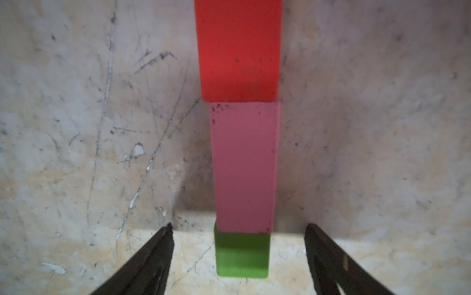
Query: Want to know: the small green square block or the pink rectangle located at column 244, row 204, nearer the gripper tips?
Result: The small green square block
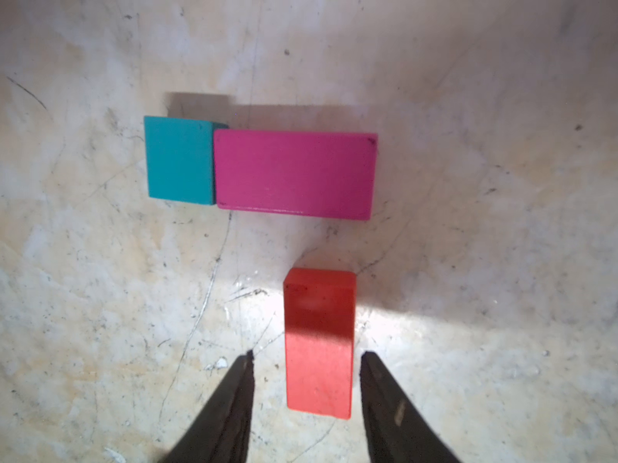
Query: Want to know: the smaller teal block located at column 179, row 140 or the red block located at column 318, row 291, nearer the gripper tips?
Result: The red block
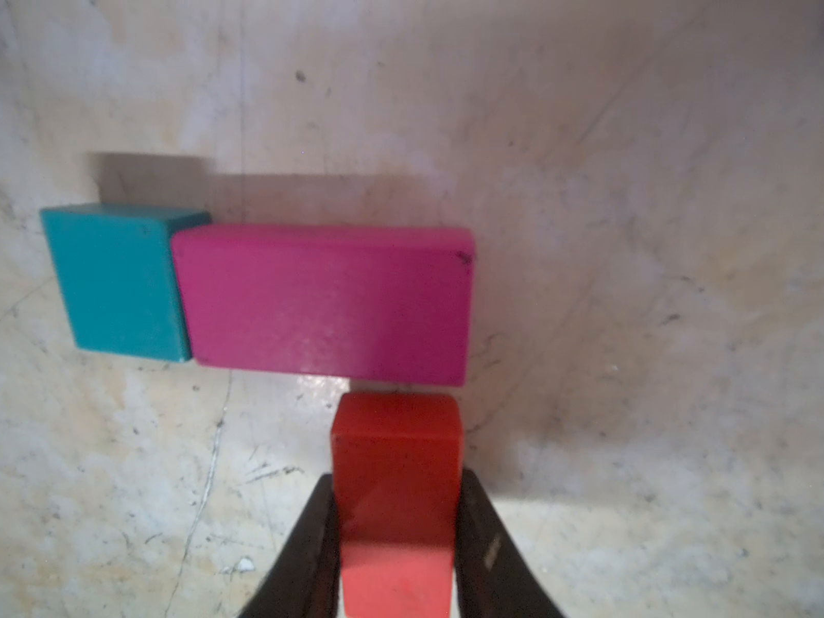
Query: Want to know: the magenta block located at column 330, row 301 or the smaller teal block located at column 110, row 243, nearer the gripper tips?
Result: The magenta block
